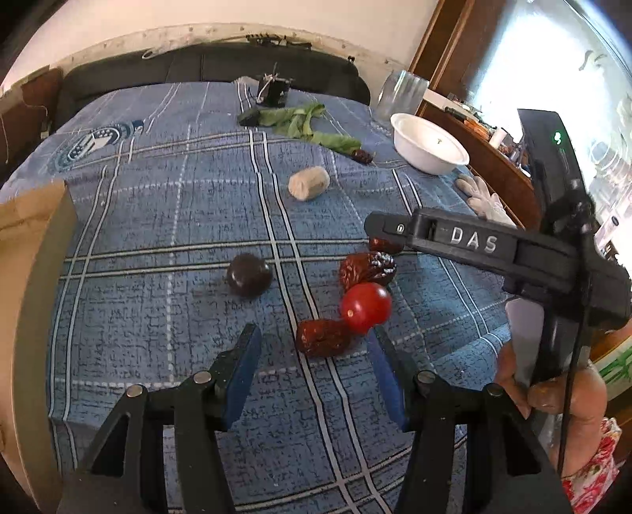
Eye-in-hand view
If the white bowl at (426, 155) were slid sideways to the nearer side edge of the photo, which edge would it reach, right or left?
[A] right
[B] left
[A] right
If a plate must go to the left of both the cherry tomato at (365, 306) and the dark round fruit at (249, 275) in the image, which one must it go beside, the cherry tomato at (365, 306) or the dark round fruit at (249, 275)?
[A] the dark round fruit
[B] the cherry tomato
[A] the dark round fruit
If a person described the dark round fruit at (249, 275) as being to the left of the cherry tomato at (365, 306) here, did they get it right?
[A] no
[B] yes
[B] yes
